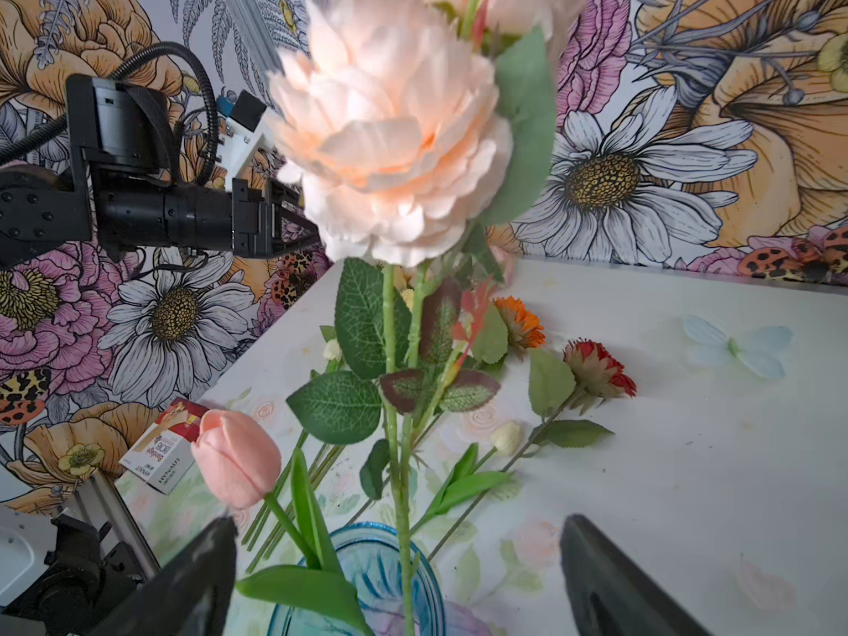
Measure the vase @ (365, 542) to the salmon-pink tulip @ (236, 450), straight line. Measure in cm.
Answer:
about 10.3 centimetres
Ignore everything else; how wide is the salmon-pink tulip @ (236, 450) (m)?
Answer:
about 0.043 metres
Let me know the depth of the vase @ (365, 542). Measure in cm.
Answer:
about 22.1 centimetres
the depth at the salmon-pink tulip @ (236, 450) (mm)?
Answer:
about 167 millimetres
